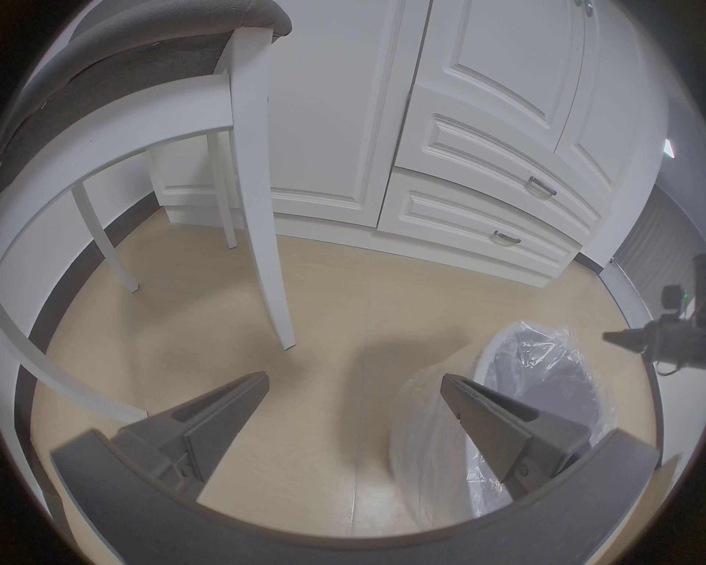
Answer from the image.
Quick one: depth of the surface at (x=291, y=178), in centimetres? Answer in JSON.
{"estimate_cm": 43.7}
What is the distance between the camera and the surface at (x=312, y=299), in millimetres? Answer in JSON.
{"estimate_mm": 436}
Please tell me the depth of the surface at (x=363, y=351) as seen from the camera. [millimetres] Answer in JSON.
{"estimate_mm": 369}
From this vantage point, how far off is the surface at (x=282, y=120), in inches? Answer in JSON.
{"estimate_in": 13.0}
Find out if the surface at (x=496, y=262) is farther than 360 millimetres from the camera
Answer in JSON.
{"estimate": true}
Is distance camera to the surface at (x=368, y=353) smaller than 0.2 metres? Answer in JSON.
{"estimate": false}
